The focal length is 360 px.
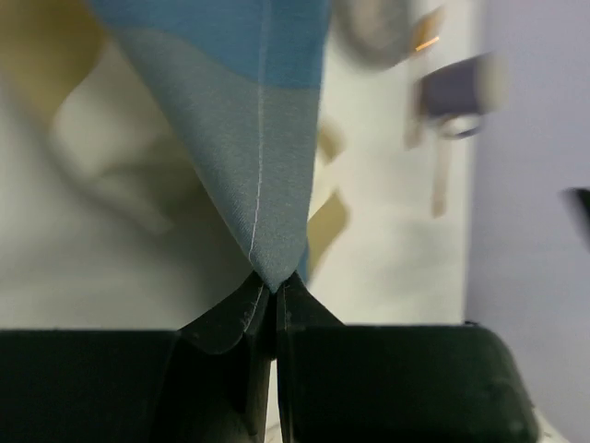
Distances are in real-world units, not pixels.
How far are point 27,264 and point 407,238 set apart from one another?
1.316ft

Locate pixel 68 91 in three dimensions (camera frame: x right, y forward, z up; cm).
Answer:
(-10.8, 17.2, 6.5)

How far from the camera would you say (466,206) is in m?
0.604

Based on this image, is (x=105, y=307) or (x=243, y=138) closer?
(x=243, y=138)

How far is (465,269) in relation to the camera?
638 millimetres

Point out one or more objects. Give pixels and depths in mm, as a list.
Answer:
- fabric (249,112): 171 mm

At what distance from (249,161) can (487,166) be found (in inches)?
24.81

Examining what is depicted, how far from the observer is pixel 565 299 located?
0.688 metres

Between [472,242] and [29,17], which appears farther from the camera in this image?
[472,242]

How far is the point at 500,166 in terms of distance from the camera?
2.310 feet

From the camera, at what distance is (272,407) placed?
61 millimetres

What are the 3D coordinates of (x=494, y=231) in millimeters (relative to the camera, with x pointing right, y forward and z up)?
(439, 772, -8)

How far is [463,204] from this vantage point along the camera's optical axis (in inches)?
23.17

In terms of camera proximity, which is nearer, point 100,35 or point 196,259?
point 100,35

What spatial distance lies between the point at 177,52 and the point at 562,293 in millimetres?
810

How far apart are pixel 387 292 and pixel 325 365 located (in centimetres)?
43.2

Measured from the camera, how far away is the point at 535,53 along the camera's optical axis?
73.4 cm

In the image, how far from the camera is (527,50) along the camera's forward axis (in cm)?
74.1
